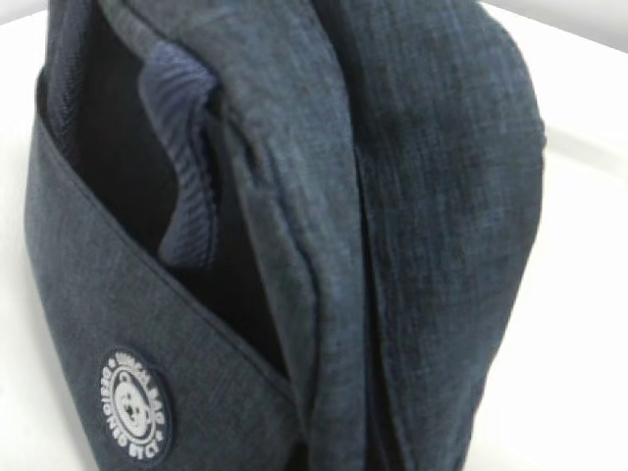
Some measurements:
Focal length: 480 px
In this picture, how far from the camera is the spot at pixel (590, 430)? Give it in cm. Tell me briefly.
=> Looking through the camera, the spot at pixel (590, 430) is about 24.1 centimeters away.
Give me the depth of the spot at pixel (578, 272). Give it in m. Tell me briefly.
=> The depth of the spot at pixel (578, 272) is 0.303 meters.
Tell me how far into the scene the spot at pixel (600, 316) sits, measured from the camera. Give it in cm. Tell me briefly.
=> The spot at pixel (600, 316) is at a depth of 28.6 centimeters.
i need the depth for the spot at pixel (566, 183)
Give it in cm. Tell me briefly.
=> Relative to the camera, the spot at pixel (566, 183) sits at a depth of 35.3 centimeters.
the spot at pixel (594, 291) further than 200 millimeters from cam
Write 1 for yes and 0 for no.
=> 1
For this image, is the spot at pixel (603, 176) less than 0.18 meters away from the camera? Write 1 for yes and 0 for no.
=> 0
